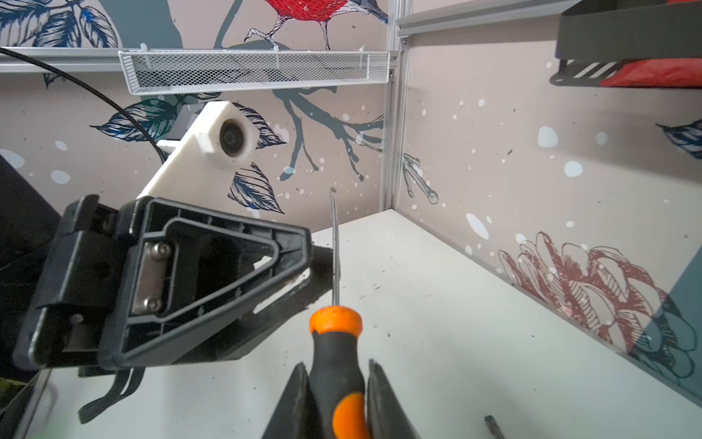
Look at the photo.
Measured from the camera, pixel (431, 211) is 0.707 meters away.
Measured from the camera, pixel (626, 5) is 0.305 meters away.
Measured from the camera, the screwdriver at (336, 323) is 0.092 meters away.
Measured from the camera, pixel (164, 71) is 0.428 meters away.
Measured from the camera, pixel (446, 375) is 0.365 meters away.
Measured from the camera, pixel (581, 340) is 0.414 meters away.
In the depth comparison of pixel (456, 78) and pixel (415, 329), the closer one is pixel (415, 329).
